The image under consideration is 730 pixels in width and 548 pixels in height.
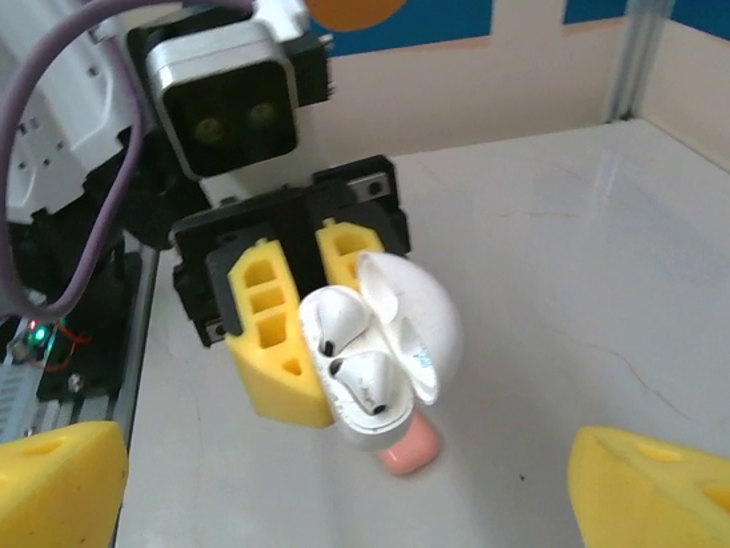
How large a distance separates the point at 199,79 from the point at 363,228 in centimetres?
7.3

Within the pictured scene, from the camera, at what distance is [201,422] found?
42.0 centimetres

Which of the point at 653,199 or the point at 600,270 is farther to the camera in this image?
the point at 653,199

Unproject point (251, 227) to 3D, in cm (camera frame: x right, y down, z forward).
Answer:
(-4.3, -1.7, 19.3)

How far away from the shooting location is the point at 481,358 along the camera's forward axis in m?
0.458

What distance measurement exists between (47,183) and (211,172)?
0.290 m

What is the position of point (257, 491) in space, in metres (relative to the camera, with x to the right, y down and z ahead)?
(-0.077, 0.156, 0.373)

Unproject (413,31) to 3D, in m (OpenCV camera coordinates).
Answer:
(0.067, -0.335, 0.713)

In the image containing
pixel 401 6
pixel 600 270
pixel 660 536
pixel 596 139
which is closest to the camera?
pixel 660 536

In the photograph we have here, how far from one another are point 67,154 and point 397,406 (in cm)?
36.6

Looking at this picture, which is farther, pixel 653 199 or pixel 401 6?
pixel 401 6

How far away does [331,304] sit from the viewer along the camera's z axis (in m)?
0.147

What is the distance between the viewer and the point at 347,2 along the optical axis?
26.30 inches

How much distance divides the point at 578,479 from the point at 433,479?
0.304m

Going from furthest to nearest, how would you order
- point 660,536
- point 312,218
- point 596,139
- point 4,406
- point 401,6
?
1. point 596,139
2. point 401,6
3. point 4,406
4. point 312,218
5. point 660,536

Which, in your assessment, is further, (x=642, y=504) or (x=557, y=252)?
(x=557, y=252)

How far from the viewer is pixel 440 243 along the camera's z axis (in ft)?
1.922

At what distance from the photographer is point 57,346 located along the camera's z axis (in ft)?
1.559

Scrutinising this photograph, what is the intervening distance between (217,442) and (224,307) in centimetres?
27.4

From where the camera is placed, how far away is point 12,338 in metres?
0.501

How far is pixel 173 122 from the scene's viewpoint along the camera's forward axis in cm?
15.1

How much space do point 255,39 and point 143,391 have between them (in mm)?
374

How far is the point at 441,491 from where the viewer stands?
36.9 cm
